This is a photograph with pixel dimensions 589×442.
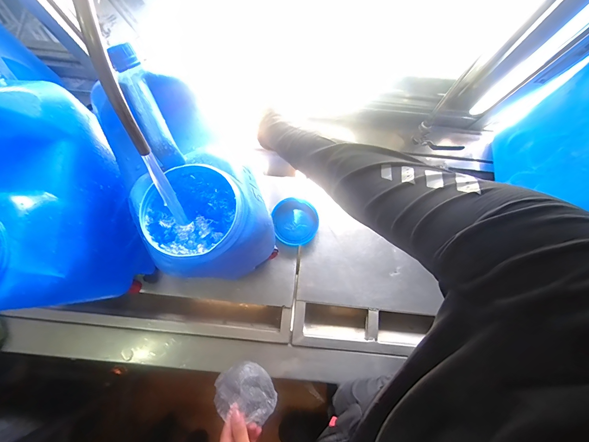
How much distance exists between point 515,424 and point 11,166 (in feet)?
2.012

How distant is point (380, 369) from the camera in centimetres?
73.9

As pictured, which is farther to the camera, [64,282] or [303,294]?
[303,294]

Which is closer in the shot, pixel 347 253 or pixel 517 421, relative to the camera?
pixel 517 421

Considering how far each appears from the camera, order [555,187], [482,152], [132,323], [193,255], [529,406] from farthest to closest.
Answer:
[482,152] > [132,323] > [555,187] > [193,255] > [529,406]

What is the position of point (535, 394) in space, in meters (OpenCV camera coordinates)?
(0.134, 0.096, 0.163)

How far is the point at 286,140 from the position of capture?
489mm

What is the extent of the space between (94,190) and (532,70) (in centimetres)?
96.4

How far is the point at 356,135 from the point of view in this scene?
40.16 inches

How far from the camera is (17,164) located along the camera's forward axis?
0.416m

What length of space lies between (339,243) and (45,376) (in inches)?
48.03

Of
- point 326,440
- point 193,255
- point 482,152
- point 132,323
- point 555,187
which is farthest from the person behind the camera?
point 482,152

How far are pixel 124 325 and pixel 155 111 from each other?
59.1 centimetres

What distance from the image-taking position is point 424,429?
9.23 inches

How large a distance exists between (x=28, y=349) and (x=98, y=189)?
20.90 inches

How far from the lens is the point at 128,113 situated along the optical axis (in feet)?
0.665

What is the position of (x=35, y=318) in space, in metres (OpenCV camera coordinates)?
(-0.615, 0.233, 0.698)

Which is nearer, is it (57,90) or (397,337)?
(57,90)

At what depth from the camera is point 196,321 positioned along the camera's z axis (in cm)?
74.8

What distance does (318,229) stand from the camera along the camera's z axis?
776 mm

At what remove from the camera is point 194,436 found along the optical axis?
1.158 m

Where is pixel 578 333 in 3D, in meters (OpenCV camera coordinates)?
(0.148, 0.059, 0.153)

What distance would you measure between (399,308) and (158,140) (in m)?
0.664
